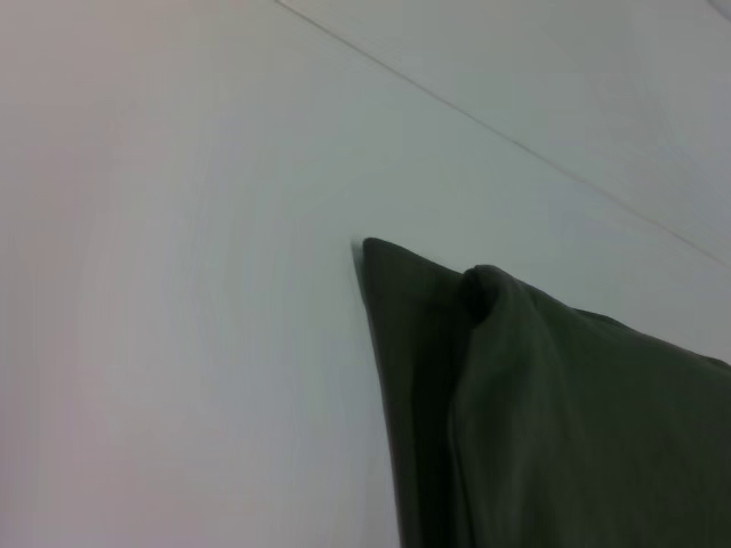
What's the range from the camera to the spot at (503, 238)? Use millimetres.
324 millimetres.
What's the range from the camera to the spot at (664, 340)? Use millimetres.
363 millimetres.
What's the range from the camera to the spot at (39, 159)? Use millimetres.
198 millimetres.
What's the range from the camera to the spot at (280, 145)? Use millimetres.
265 millimetres.
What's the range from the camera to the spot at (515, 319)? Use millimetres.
269 millimetres.
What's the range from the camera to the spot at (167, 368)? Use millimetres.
186 millimetres.
